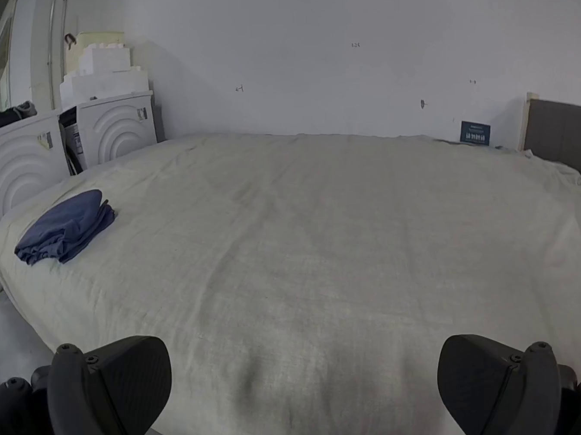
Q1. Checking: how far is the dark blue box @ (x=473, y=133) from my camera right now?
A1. Approx. 1.032 m

